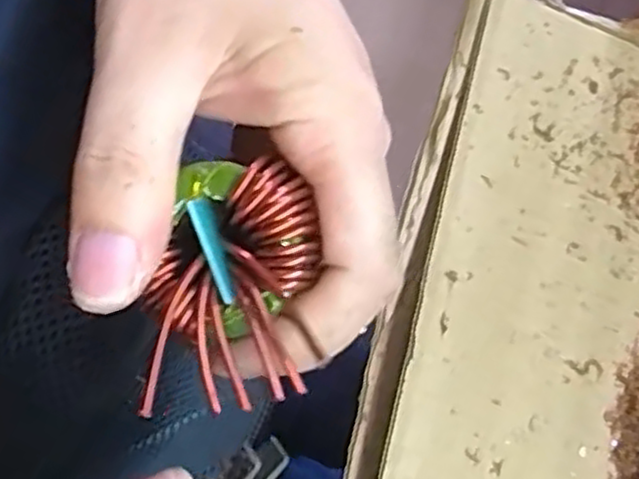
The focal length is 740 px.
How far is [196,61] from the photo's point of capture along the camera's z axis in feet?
0.568

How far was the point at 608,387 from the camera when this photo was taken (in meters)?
0.283

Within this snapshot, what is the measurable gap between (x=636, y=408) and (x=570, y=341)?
38 mm

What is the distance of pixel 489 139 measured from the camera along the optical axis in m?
0.276

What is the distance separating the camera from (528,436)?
270 mm

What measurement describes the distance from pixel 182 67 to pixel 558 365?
0.182m

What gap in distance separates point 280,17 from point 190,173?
0.043 meters

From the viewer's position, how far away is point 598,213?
28.8 centimetres

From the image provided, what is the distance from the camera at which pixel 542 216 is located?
0.280 metres

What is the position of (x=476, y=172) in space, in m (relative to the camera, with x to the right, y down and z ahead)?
(0.058, -0.025, 0.274)

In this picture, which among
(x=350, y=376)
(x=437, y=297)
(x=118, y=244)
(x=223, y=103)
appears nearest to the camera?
(x=118, y=244)

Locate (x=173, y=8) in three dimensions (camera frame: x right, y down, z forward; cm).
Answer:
(-3.4, -5.4, 17.2)

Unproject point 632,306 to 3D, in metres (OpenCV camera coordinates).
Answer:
(0.122, 0.026, 0.289)

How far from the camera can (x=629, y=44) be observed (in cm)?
29.7

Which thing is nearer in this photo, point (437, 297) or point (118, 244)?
point (118, 244)

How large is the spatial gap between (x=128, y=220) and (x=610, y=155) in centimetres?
20.4

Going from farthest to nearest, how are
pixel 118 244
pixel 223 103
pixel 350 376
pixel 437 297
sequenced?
1. pixel 350 376
2. pixel 437 297
3. pixel 223 103
4. pixel 118 244

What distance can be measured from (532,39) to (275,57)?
14.6 cm

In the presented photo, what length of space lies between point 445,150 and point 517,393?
9.3 cm

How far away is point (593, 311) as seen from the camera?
0.283m

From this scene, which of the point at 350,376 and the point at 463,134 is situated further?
the point at 350,376

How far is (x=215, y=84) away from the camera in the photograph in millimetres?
183

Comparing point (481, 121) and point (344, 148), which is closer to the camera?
point (344, 148)
